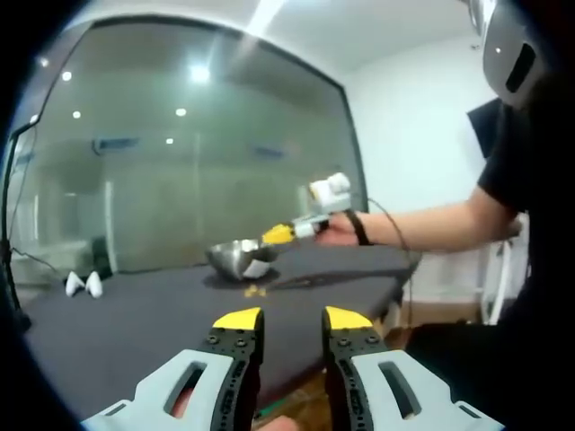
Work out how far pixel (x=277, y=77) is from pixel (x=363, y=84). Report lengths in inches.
They're about 40.7 in apart.
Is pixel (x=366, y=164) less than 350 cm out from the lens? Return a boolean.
True
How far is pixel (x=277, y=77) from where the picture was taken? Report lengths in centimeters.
Estimated at 108.5 cm.
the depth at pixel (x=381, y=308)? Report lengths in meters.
Pixel (x=381, y=308) sits about 0.266 m away.
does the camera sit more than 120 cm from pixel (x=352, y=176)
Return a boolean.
True
